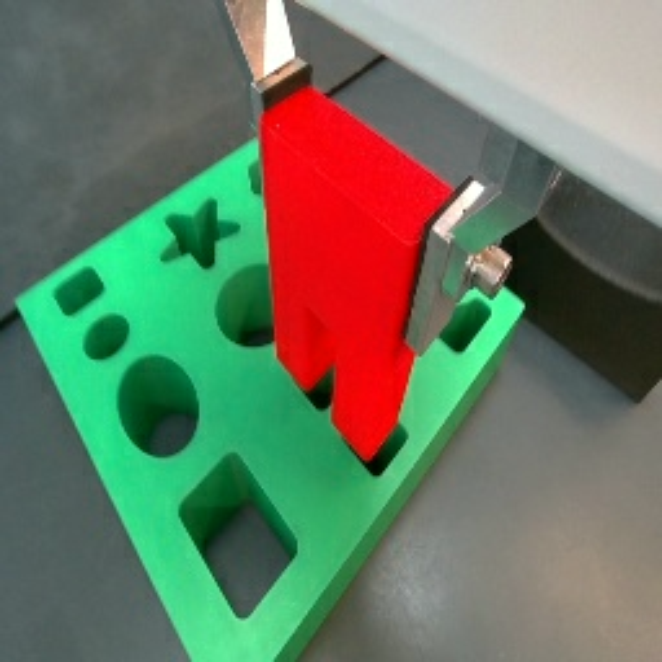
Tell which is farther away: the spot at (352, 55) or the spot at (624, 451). spot at (352, 55)
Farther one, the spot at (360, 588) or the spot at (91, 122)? spot at (91, 122)
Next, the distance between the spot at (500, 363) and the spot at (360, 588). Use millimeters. 157
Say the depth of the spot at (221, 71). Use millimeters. 396
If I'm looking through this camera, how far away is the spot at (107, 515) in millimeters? 242
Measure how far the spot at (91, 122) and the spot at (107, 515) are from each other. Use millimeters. 244
